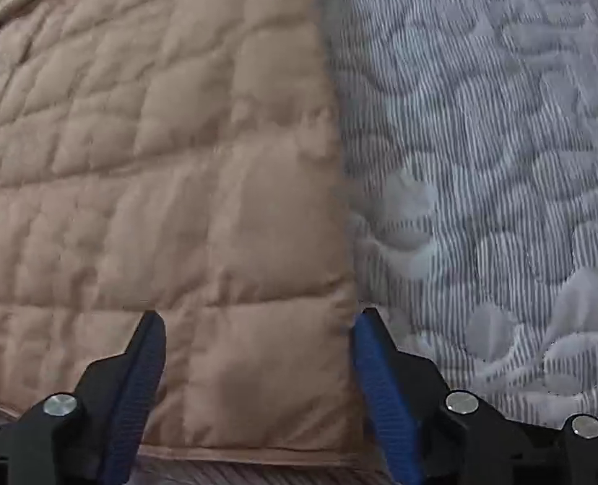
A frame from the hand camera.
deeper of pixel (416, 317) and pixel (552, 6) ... Pixel (552, 6).
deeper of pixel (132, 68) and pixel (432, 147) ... Pixel (132, 68).
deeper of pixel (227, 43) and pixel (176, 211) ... Pixel (227, 43).
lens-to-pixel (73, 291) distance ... 167 mm.
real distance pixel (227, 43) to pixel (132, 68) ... 58 mm.
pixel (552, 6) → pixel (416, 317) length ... 151 mm.
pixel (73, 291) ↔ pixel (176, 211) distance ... 58 mm.
